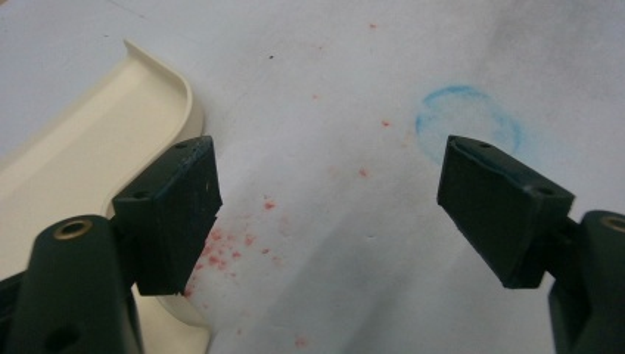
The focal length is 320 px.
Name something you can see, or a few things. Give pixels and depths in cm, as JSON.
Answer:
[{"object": "dustpan", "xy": [80, 164], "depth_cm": 17.8}]

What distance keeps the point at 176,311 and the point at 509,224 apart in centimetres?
12.5

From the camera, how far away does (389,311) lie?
12.0cm

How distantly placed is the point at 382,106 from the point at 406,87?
1.7 centimetres

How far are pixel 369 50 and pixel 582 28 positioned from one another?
0.109 m

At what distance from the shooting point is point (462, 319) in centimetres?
11.5

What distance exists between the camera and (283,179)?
0.153 m

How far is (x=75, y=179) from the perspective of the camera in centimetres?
17.3

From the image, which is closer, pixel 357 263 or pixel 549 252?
pixel 549 252

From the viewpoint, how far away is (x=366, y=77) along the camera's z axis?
17.4 centimetres

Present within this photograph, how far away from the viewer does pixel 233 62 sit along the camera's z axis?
19.8 centimetres

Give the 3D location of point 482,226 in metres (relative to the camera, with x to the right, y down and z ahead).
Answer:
(0.047, 0.013, 0.087)

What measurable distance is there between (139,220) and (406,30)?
0.175 meters

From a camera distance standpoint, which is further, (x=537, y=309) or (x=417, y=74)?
(x=417, y=74)

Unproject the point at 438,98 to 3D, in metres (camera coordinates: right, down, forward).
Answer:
(0.063, -0.040, 0.159)

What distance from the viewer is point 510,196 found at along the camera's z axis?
0.077 m

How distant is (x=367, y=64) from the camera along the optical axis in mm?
178

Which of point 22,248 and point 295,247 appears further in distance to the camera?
point 22,248
